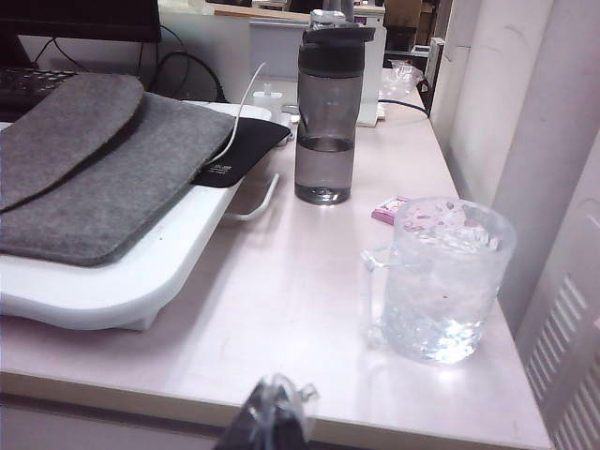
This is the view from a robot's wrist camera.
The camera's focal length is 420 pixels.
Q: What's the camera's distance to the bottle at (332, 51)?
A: 0.420 m.
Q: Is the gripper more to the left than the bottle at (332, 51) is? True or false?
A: True.
